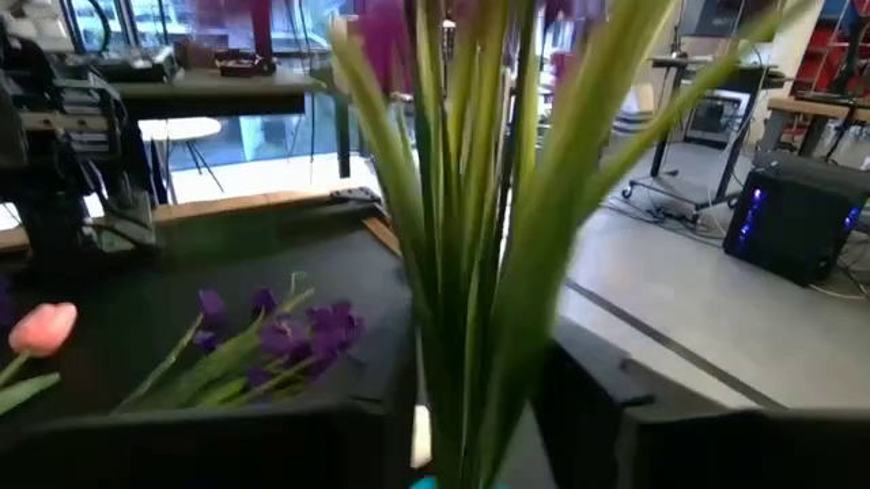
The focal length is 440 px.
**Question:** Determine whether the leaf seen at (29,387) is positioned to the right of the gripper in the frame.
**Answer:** nope

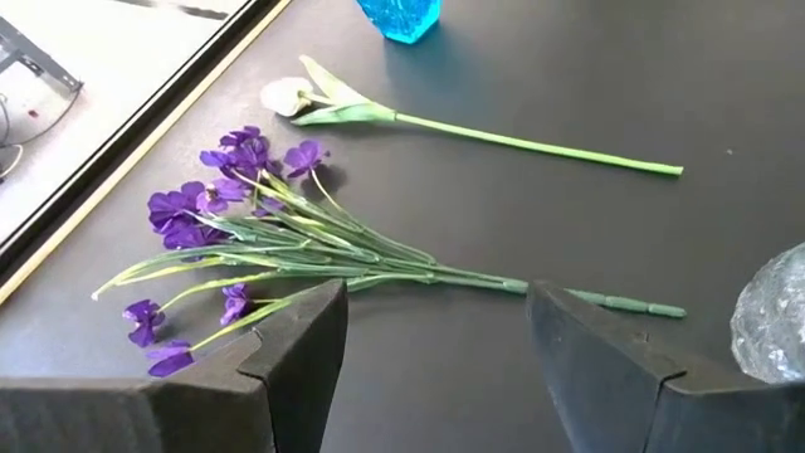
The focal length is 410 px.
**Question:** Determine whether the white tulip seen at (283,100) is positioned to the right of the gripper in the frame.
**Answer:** nope

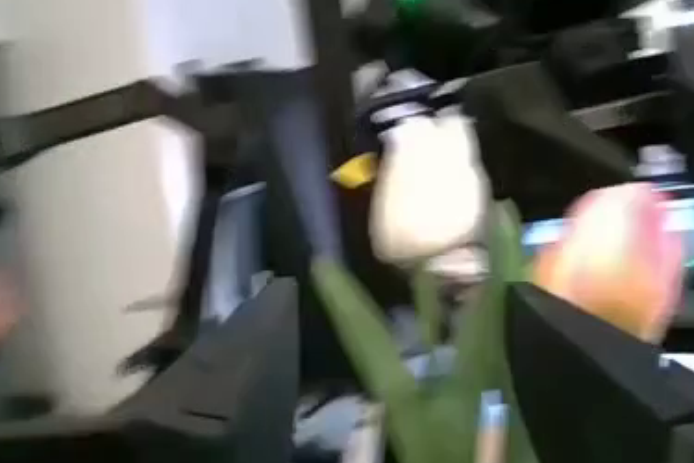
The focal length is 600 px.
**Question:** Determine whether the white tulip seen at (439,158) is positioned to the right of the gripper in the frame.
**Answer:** yep

